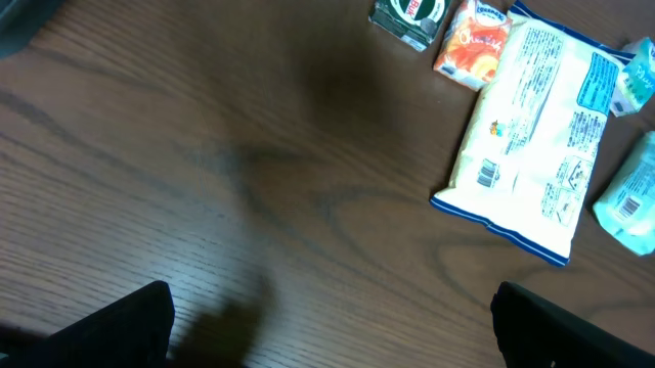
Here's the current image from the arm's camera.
Operator: I'd like the distance from the camera to the teal packet at pixel x=624, y=209.
1. 0.19 m
2. 0.11 m
3. 0.35 m
4. 0.06 m
Robot: 3
Operator: Do I correct left or right to get aligned with the teal packet at pixel x=624, y=209?
1. left
2. right
Robot: 2
Operator: How far to the side of the end effector does the barcode at pixel x=487, y=178 lie?
1. 0.14 m left
2. 0.14 m right
Robot: 2
Operator: In gripper-forward terms, how far away is the barcode at pixel x=487, y=178 from the tips?
1. 0.20 m
2. 0.30 m
3. 0.13 m
4. 0.08 m
Robot: 1
